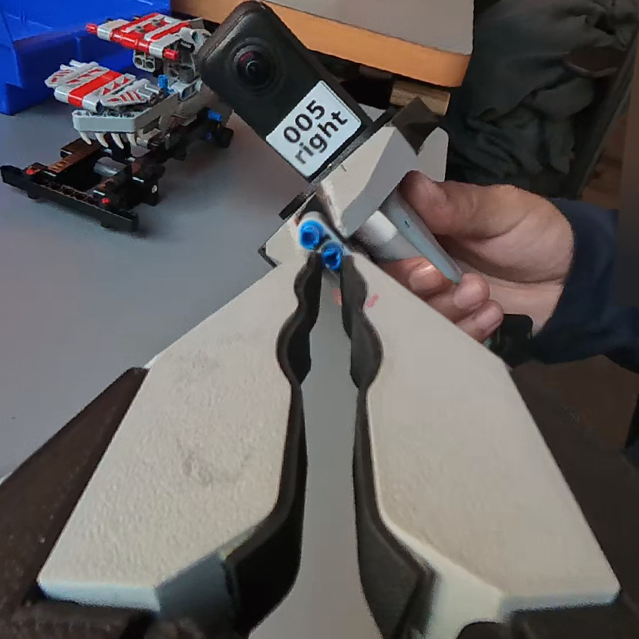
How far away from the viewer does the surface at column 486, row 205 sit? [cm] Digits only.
25.4
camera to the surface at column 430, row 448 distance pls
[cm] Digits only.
8.2
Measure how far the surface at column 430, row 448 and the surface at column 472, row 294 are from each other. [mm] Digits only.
174
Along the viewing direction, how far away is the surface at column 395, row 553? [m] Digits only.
0.069
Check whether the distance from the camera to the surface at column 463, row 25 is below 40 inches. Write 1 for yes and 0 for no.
1
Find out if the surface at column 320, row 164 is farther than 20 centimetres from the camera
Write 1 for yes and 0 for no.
1
